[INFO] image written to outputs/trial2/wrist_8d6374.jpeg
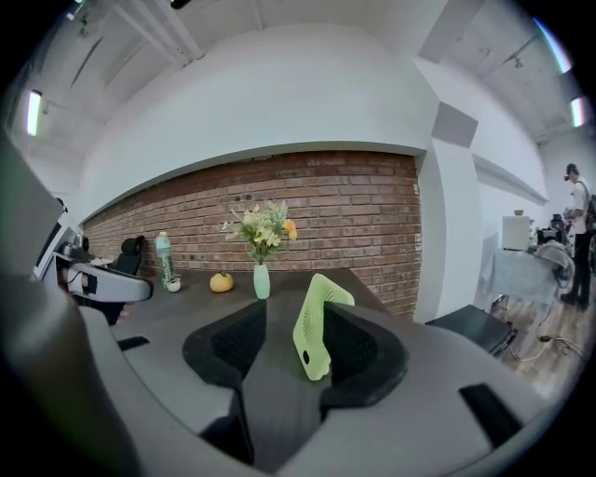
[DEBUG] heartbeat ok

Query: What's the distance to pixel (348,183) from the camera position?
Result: around 0.751 m
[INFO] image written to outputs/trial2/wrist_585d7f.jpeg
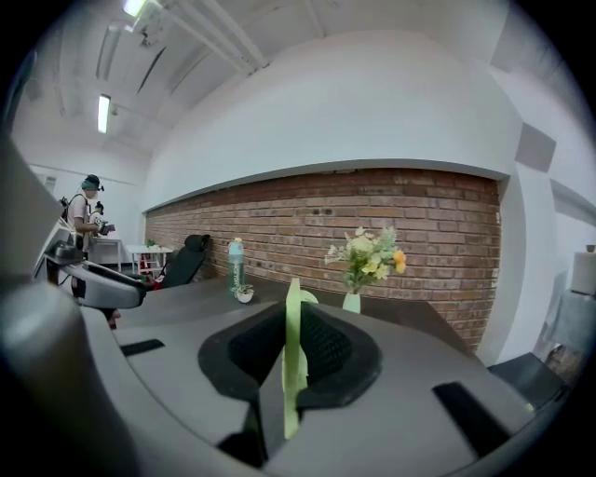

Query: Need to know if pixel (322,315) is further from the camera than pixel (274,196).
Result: no
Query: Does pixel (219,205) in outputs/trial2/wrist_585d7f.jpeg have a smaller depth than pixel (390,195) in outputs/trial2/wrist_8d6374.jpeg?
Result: no
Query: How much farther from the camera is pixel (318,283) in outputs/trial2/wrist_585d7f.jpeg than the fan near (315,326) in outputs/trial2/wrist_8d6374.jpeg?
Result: 0.557 m
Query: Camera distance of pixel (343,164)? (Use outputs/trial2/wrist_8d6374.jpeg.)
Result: around 0.747 m
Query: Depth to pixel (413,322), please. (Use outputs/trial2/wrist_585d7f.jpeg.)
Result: around 0.380 m
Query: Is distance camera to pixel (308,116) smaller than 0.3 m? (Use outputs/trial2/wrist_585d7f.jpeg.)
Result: no
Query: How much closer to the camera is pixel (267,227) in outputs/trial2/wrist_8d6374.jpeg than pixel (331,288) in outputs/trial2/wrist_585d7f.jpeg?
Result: 0.345 m
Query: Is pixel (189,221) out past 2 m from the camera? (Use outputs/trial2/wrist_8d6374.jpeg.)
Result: no
